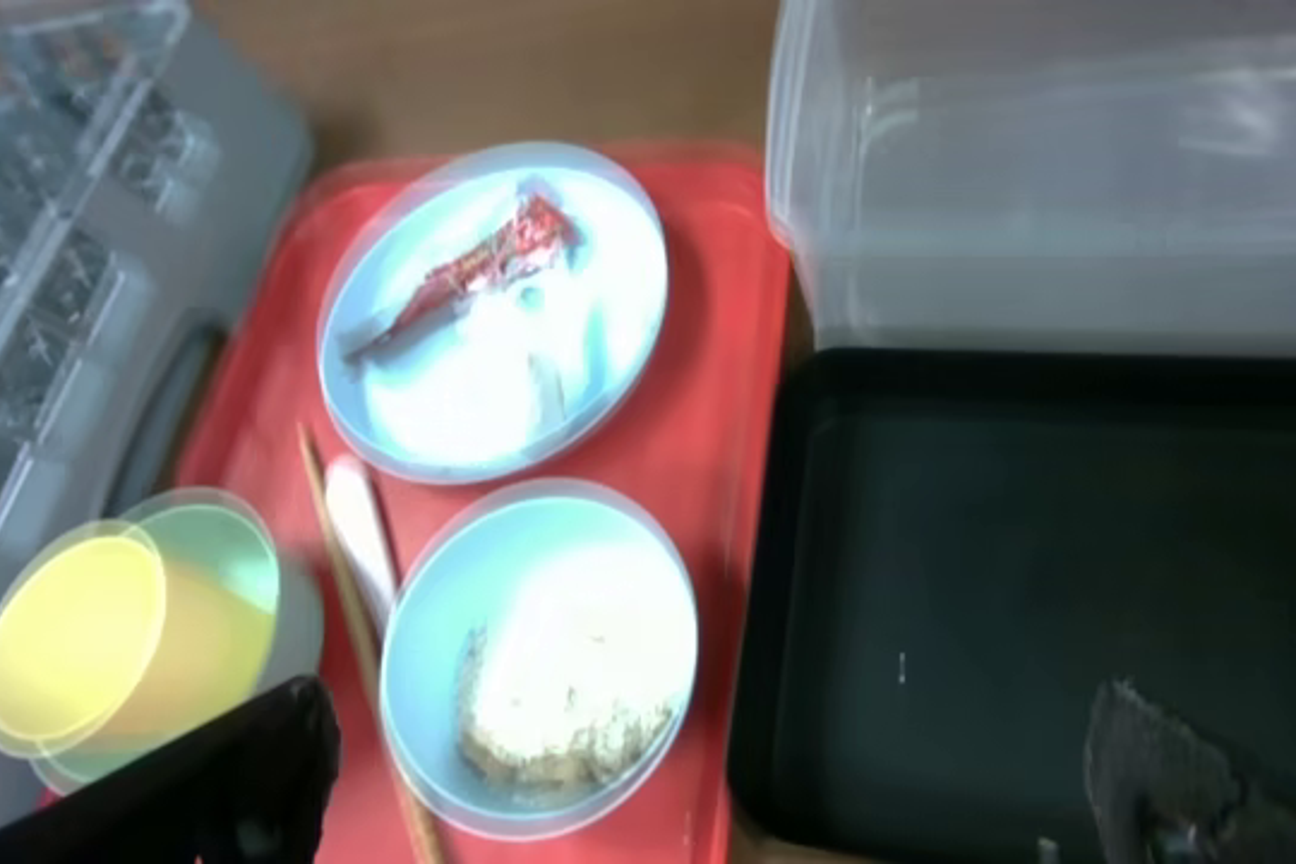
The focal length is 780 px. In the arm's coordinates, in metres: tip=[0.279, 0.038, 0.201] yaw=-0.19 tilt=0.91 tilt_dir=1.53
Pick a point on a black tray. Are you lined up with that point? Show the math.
Black tray: pixel (1057, 524)
Going straight down, the gripper lands at: (824, 784)
Gap right in the picture ≈ 0.094 m
Gap up in the picture ≈ 0.091 m
Picture right, in the arm's axes = (cos(yaw), sin(yaw)) = (cos(-0.19), sin(-0.19)) = (0.982, -0.189)
Picture up, in the arm's axes = (-sin(yaw), cos(yaw)) = (0.189, 0.982)
Move = gap right · picture right + gap up · picture up = 0.094 · (0.982, -0.189) + 0.091 · (0.189, 0.982) = (0.110, 0.072) m
Target = tip + move = (0.279, 0.038) + (0.110, 0.072) = (0.389, 0.110) m
Distance to move = √(0.110² + 0.072²) = 0.131 m
Lined up (within 0.02 m)? 0.131 ≥ 0.02, so no
